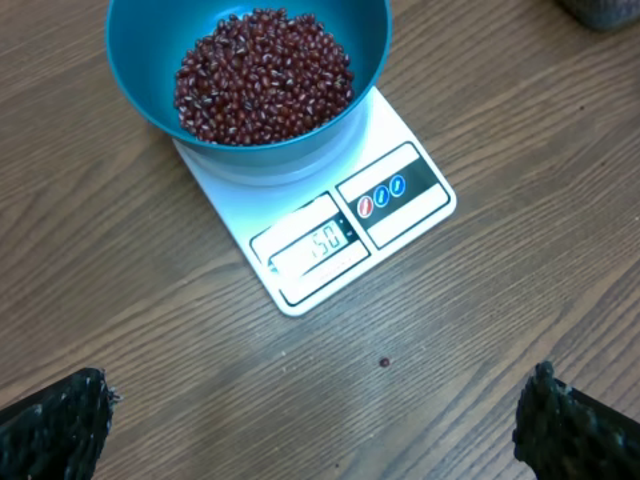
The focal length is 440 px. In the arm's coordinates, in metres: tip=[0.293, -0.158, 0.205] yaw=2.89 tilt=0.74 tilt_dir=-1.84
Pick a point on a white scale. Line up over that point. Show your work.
White scale: pixel (322, 218)
Spot straight below the gripper: (315, 378)
Error right in the picture ≈ 0.003 m
Error up in the picture ≈ 0.109 m
Picture right, in the arm's axes = (cos(yaw), sin(yaw)) = (cos(2.89), sin(2.89)) = (-0.969, 0.249)
Picture up, in the arm's axes = (-sin(yaw), cos(yaw)) = (-0.249, -0.969)
Move = error right × picture right + error up × picture up = 0.003 × (-0.969, 0.249) + 0.109 × (-0.249, -0.969) = (-0.030, -0.105) m
Goal = tip + move = (0.293, -0.158) + (-0.030, -0.105) = (0.263, -0.263) m
Length of the move = √((-0.030)² + (-0.105)²) = 0.109 m
Already lined up (within 0.02 m)? 0.109 ≥ 0.02, so no
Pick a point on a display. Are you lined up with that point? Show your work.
Display: pixel (318, 246)
Spot straight below the gripper: (315, 378)
Error right in the picture ≈ 0.000 m
Error up in the picture ≈ 0.089 m
Picture right, in the arm's axes = (cos(yaw), sin(yaw)) = (cos(2.89), sin(2.89)) = (-0.969, 0.249)
Picture up, in the arm's axes = (-sin(yaw), cos(yaw)) = (-0.249, -0.969)
Move = error right × picture right + error up × picture up = 0.000 × (-0.969, 0.249) + 0.089 × (-0.249, -0.969) = (-0.022, -0.086) m
Goal = tip + move = (0.293, -0.158) + (-0.022, -0.086) = (0.271, -0.244) m
Length of the move = √((-0.022)² + (-0.086)²) = 0.089 m
Lined up (within 0.02 m)? 0.089 ≥ 0.02, so no
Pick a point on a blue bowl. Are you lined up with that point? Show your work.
Blue bowl: pixel (155, 27)
Spot straight below the gripper: (315, 378)
Error right in the picture ≈ -0.108 m
Error up in the picture ≈ 0.220 m
Picture right, in the arm's axes = (cos(yaw), sin(yaw)) = (cos(2.89), sin(2.89)) = (-0.969, 0.249)
Picture up, in the arm's axes = (-sin(yaw), cos(yaw)) = (-0.249, -0.969)
Move = error right × picture right + error up × picture up = -0.108 × (-0.969, 0.249) + 0.220 × (-0.249, -0.969) = (0.050, -0.240) m
Goal = tip + move = (0.293, -0.158) + (0.050, -0.240) = (0.343, -0.398) m
Length of the move = √(0.050² + (-0.240)²) = 0.245 m
Lined up (within 0.02 m)? 0.245 ≥ 0.02, so no
